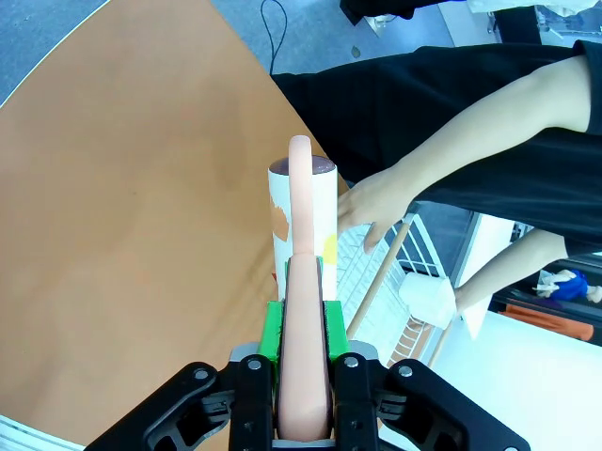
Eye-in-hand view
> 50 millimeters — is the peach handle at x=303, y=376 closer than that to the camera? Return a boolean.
False
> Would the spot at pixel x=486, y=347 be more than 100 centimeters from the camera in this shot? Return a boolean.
True
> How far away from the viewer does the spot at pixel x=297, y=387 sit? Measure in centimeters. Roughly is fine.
10 centimeters.
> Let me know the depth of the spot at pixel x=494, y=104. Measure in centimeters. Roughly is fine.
36 centimeters.
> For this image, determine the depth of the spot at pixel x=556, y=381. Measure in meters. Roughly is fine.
1.20 meters.
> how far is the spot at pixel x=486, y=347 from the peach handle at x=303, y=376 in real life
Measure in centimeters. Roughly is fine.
176 centimeters.
